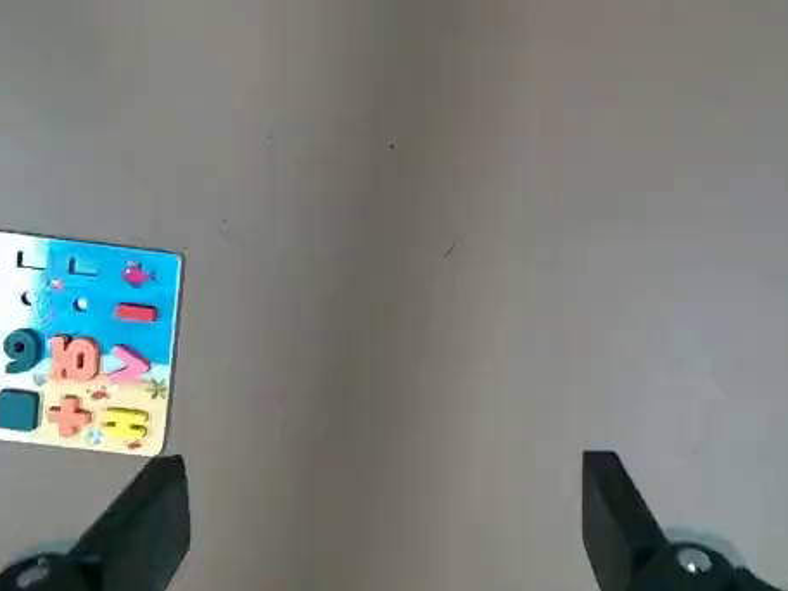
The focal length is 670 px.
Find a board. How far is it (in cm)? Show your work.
Position in the image: (28, 339)
Edges: (7, 439), (29, 236)
Apparent size = sqrt((29 - 7)^2 + (439 - 236)^2) = 204 px
True size ≈ 17.8 cm
Depth = focal length * true size / apparent size = 670 * 17.8 / 204 = 58.5 cm
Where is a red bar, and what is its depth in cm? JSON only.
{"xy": [135, 313], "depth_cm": 56.7}
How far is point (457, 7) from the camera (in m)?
0.56
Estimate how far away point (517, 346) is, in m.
0.58
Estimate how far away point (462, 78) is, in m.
0.57
